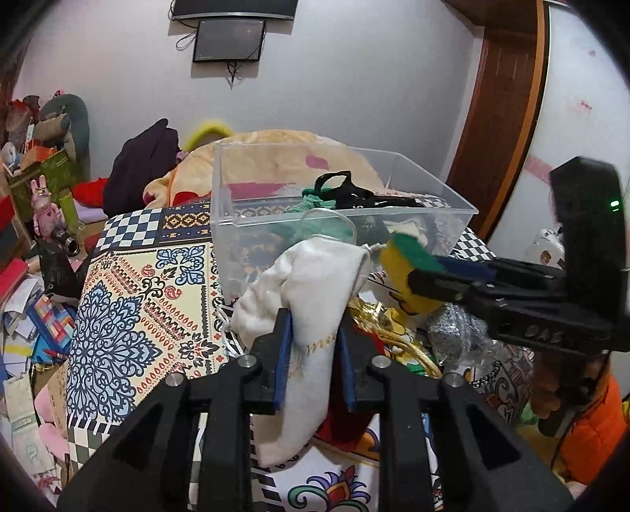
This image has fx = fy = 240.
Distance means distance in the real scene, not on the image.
| est. distance the point at <432, 171> to the point at <255, 51> | 193 centimetres. |
| sensor-to-point at <255, 51> distance | 99 centimetres. |
| line length the point at <286, 444> to the point at <361, 452> | 5 centimetres. |
